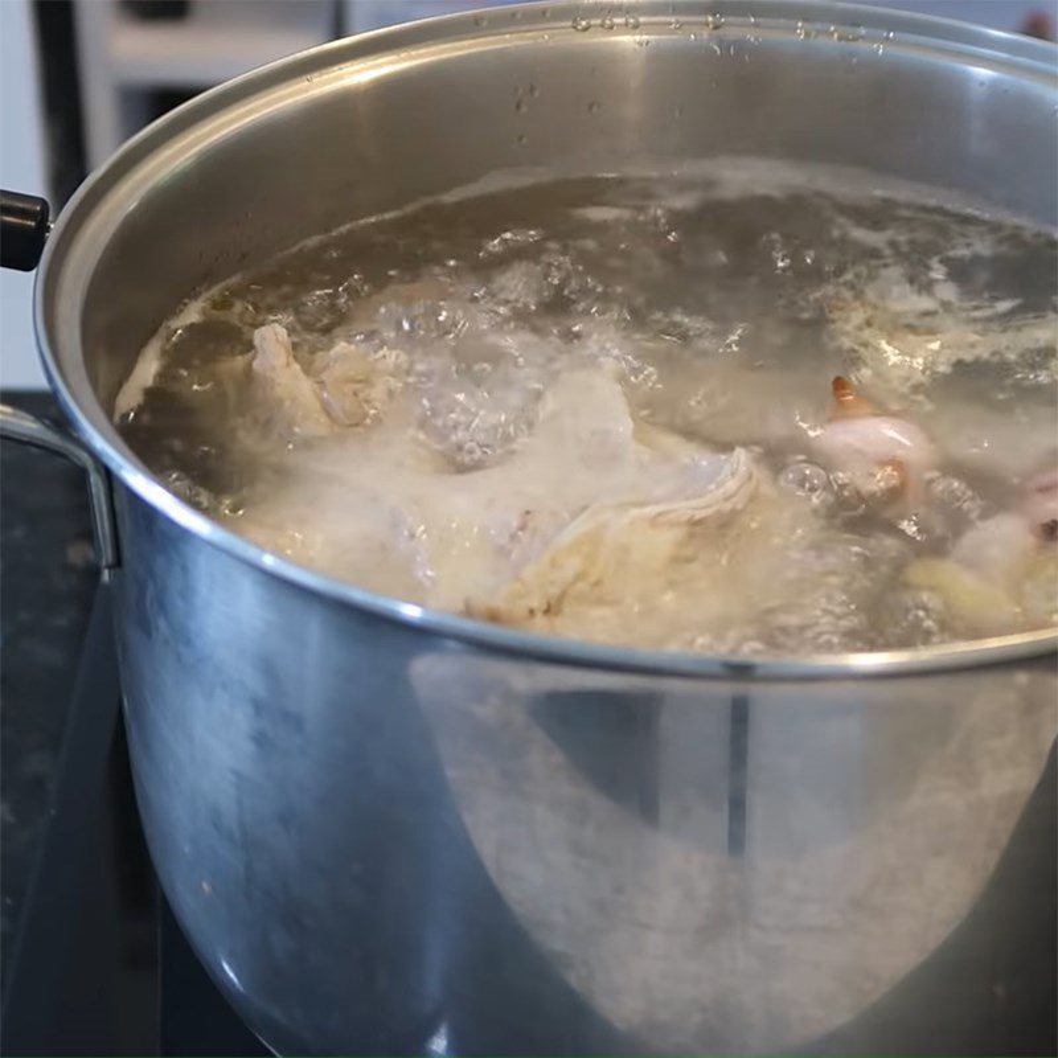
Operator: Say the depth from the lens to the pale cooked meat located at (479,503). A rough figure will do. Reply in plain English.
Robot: The camera depth at the pale cooked meat located at (479,503) is 660 mm.
